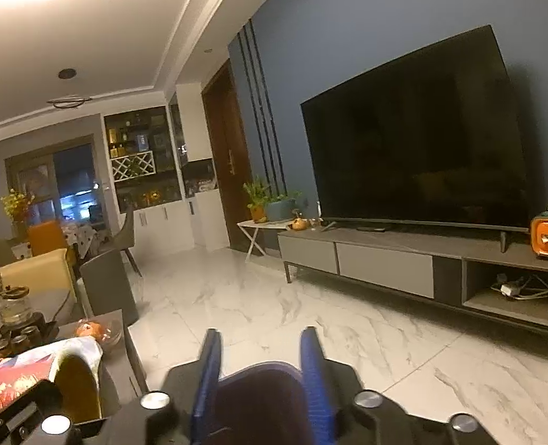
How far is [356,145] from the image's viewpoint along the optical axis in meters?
1.773

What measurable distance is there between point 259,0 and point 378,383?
9.426 ft

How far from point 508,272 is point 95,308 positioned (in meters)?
2.181

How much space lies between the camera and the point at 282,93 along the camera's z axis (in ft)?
8.312

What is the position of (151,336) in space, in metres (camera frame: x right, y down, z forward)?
(-0.723, 0.662, 1.747)

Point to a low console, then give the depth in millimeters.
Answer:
[387,261], 1424 millimeters

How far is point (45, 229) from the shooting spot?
96.33 inches

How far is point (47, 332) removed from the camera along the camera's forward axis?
76.3cm

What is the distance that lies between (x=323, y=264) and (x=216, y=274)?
1.348 meters

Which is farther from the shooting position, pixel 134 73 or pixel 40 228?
pixel 134 73

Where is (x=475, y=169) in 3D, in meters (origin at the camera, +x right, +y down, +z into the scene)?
(0.836, -0.244, 1.166)

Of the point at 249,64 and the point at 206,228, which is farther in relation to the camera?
the point at 206,228

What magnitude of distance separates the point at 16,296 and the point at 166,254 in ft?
12.902

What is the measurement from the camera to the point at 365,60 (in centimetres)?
168.0

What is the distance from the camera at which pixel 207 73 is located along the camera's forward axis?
12.761 feet

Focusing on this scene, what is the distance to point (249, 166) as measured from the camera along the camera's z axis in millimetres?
3424

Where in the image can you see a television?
[419, 137]

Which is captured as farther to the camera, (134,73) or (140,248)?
(140,248)

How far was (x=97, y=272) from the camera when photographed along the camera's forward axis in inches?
69.75
